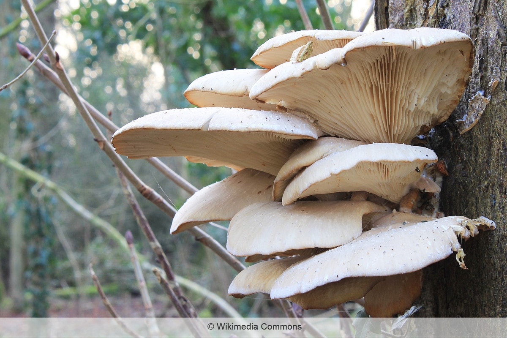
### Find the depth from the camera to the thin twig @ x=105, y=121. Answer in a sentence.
The depth is 31.0 cm.

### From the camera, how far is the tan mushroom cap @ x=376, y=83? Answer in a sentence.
It's 23.7 cm away.

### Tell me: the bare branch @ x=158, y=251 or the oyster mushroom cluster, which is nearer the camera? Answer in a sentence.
It's the oyster mushroom cluster.

